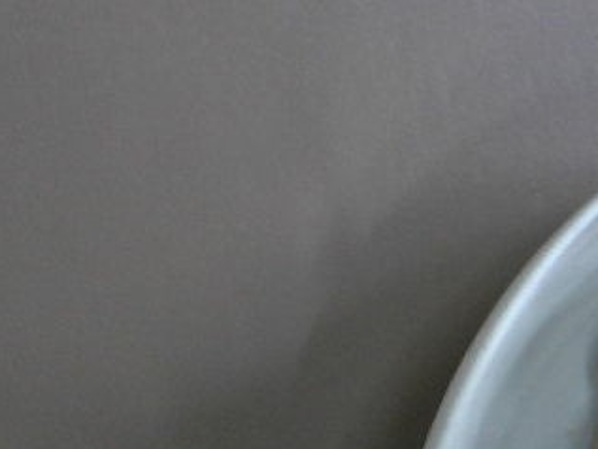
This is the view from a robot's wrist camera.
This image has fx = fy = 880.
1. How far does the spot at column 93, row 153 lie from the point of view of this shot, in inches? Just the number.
6.2
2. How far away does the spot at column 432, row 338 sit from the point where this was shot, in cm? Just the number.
16.8
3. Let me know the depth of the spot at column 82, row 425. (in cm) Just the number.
15.7
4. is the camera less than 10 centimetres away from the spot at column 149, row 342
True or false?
False
